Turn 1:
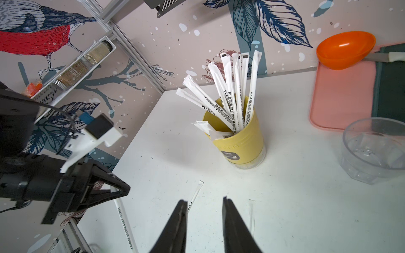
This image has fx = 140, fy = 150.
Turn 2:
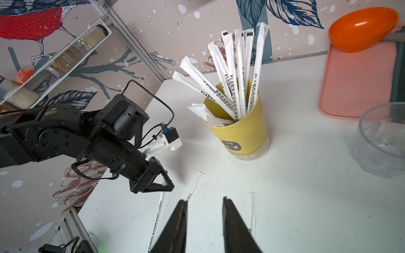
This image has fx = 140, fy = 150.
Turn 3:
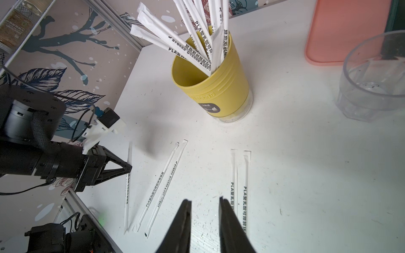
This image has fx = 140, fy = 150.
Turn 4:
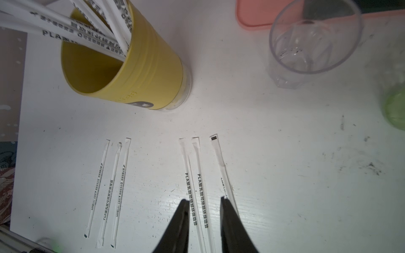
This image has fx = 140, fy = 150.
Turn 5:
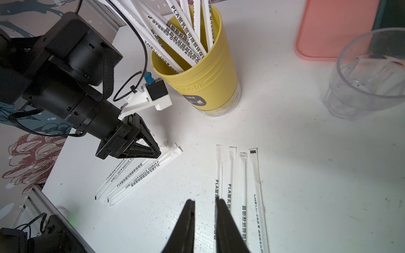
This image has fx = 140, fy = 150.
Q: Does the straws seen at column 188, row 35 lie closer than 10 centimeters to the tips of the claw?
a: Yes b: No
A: b
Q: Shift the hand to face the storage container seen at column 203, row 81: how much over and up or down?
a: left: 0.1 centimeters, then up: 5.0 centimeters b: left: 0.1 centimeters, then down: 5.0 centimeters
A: a
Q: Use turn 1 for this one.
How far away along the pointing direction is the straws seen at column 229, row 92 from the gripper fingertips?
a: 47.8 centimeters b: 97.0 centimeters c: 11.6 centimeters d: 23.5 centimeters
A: d
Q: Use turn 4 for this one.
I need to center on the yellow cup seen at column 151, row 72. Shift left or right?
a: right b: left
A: b
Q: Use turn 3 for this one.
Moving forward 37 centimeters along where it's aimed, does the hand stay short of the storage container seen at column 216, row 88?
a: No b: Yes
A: a
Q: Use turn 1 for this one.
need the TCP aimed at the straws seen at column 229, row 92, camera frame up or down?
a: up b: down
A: a
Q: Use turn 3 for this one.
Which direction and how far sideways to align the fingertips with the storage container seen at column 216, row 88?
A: right: 1.9 centimeters
